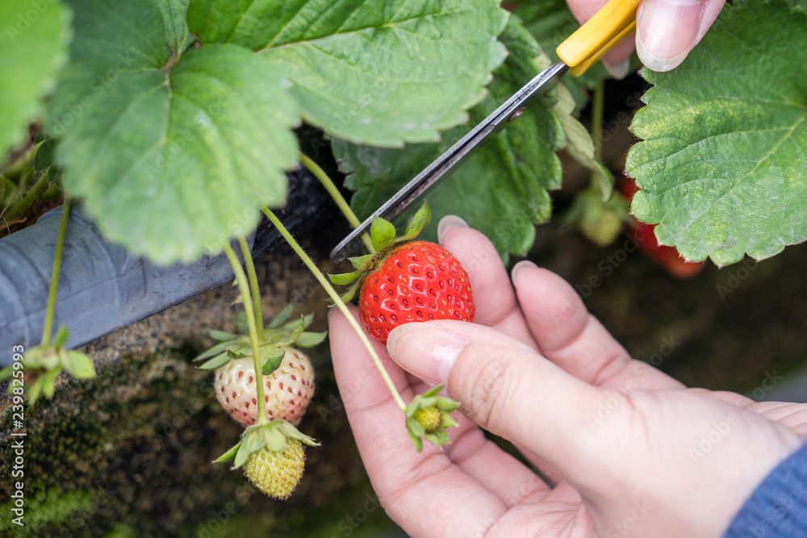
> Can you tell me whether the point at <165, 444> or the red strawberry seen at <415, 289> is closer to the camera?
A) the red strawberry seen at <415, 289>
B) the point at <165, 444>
A
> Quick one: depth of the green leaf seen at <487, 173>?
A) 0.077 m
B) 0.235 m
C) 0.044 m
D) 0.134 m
B
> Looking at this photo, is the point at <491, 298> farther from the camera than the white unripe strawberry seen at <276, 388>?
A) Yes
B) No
A
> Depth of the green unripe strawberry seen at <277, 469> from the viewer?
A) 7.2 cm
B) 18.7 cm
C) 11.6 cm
B
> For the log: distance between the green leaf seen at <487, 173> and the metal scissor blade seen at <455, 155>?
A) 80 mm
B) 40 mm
B
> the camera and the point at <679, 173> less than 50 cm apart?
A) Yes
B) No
A
